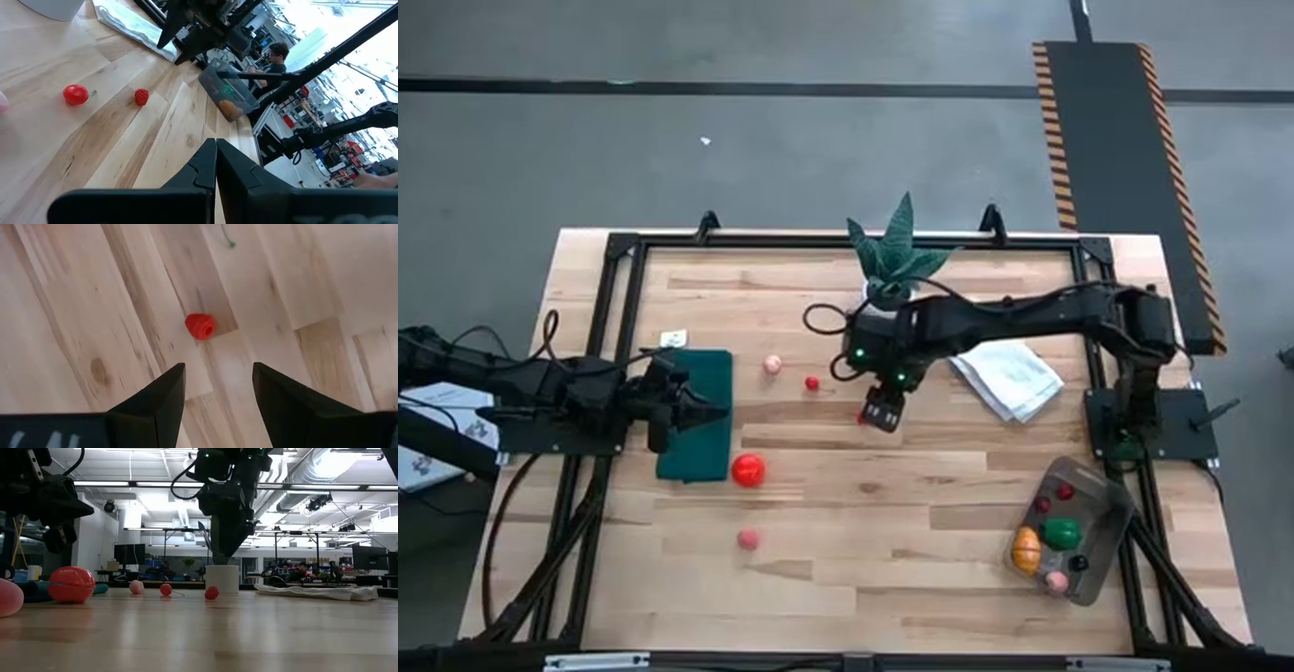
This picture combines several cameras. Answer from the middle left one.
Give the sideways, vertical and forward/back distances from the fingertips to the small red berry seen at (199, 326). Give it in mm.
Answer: 13 left, 3 up and 68 forward
